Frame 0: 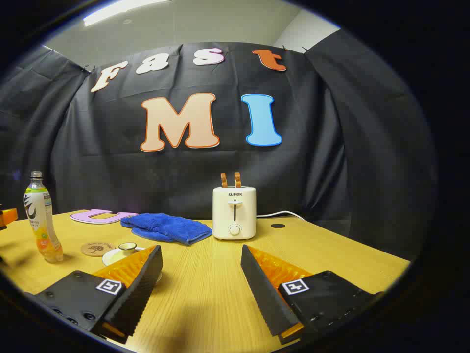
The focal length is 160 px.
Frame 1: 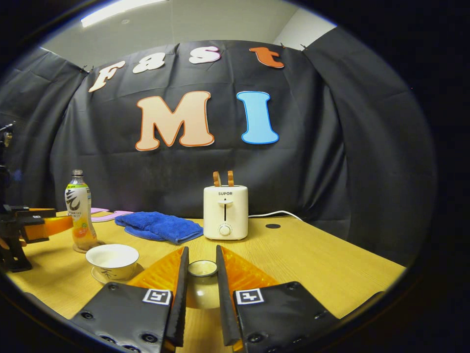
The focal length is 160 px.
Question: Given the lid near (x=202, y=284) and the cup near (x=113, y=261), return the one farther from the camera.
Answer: the cup

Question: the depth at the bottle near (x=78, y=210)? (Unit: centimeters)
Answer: approx. 19.9 centimeters

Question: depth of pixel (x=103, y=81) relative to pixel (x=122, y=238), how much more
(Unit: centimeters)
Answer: approx. 29.0 centimeters

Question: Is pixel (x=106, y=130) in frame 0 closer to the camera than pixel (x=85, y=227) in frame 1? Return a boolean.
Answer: false

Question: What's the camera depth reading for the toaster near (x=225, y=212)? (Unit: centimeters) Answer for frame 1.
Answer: approx. 40.6 centimeters

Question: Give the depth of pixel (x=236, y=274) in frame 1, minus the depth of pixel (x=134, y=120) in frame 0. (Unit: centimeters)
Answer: -56.9 centimeters

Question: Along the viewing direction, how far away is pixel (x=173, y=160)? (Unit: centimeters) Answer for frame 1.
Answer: approx. 67.7 centimeters

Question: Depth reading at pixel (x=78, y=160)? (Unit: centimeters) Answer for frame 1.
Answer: approx. 62.3 centimeters

